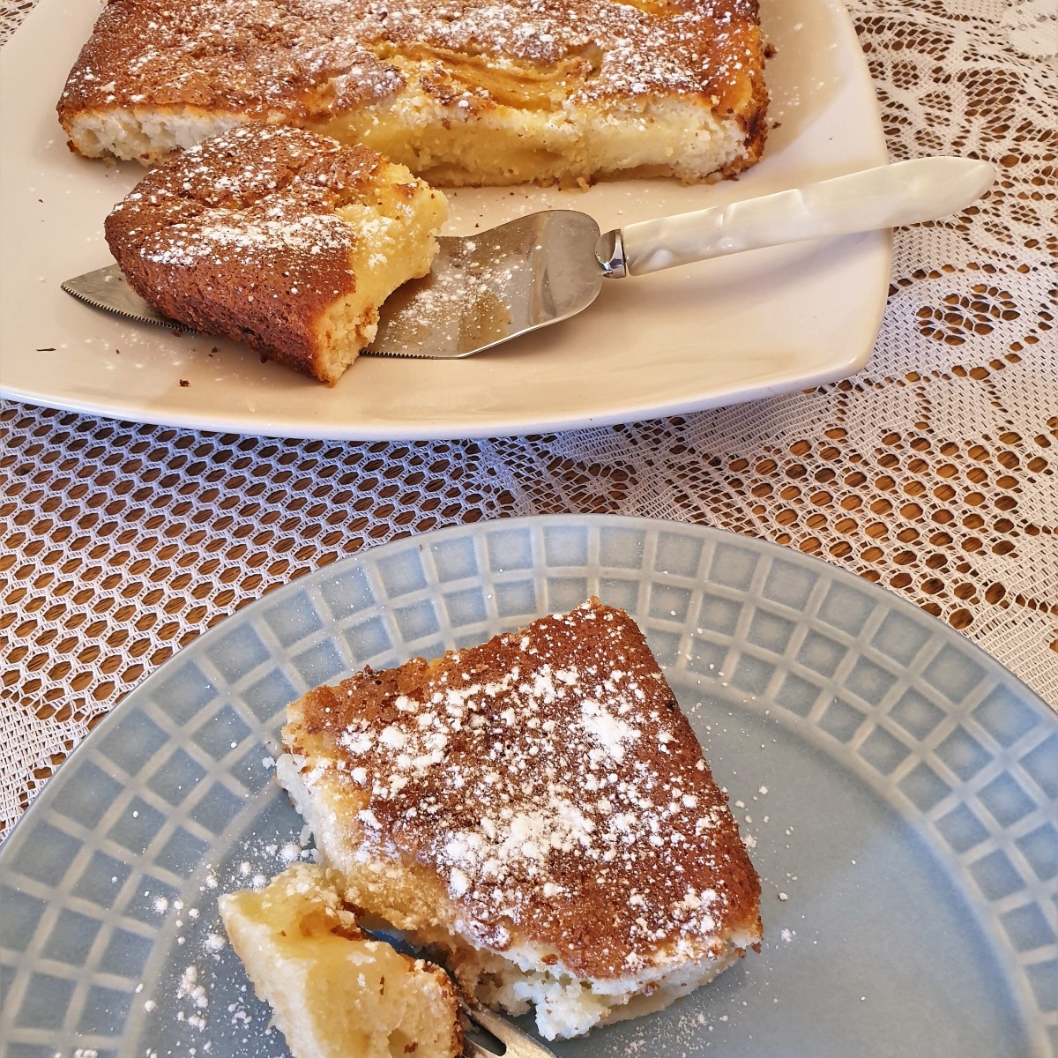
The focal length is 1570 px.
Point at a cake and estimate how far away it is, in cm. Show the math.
Location: (531, 819)
Endpoints: (311, 692), (751, 946)
Apparent span = sqrt((751 - 311)**2 + (946 - 692)**2) = 508 px
Real span ~ 10.1 cm
Distance from the camera = focal length * real span / apparent span = 1570 * 10.1 / 508 = 31.2 cm
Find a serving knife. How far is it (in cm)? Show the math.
Location: (582, 253)
Endpoints: (68, 291), (994, 176)
Apparent span = sqrt((994 - 68)**2 + (291 - 176)**2) = 933 px
Real span ~ 24.5 cm
Distance from the camera = focal length * real span / apparent span = 1570 * 24.5 / 933 = 41.2 cm
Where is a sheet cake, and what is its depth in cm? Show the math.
Location: (276, 242)
Endpoints: (105, 229), (435, 249)
Apparent span = sqrt((435 - 105)**2 + (249 - 229)**2) = 331 px
Real span ~ 8.6 cm
Distance from the camera = focal length * real span / apparent span = 1570 * 8.6 / 331 = 40.8 cm
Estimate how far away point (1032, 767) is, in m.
0.322
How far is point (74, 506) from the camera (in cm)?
39.6
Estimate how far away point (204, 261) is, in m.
0.401
